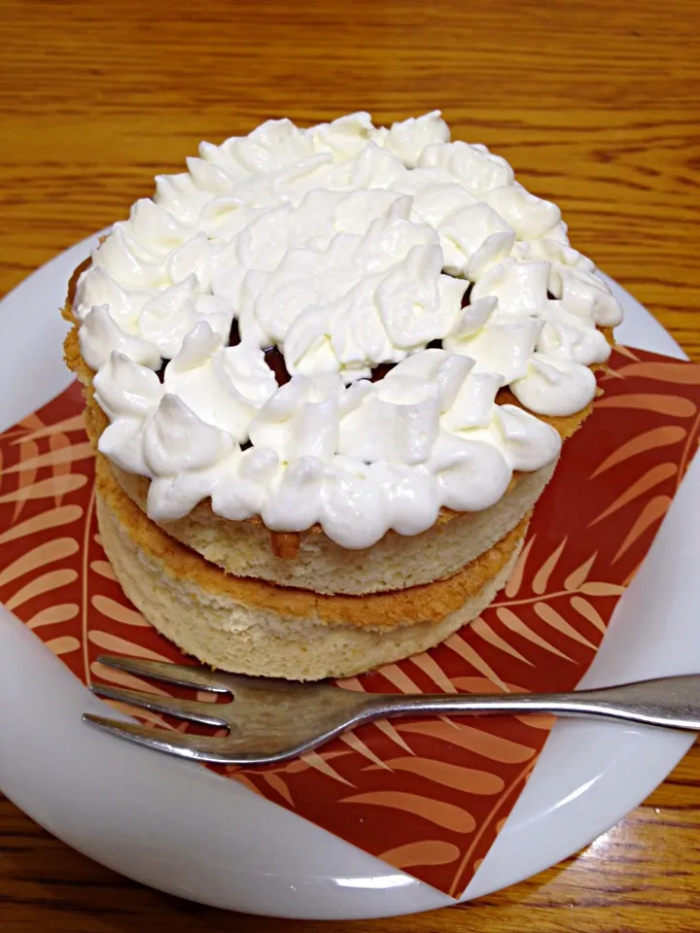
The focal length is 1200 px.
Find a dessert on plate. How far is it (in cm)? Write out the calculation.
Location: (332, 388)
Opposite edges: (203, 660), (448, 131)
Apparent span = √((448 − 203)² + (660 − 131)²) = 583 px
Physical span ≈ 10.0 cm
Depth = focal length × physical span / apparent span = 1200 × 10.0 / 583 = 20.6 cm
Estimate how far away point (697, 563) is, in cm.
22.4
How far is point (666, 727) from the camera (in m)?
0.200
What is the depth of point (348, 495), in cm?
18.5
